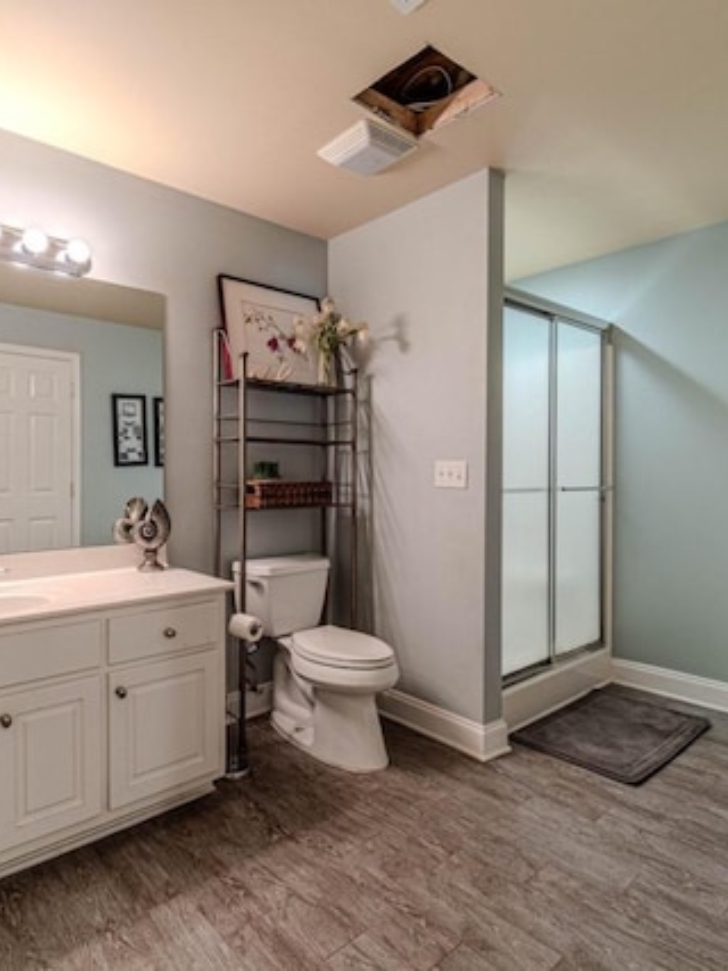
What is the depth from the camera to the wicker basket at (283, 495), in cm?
257.6
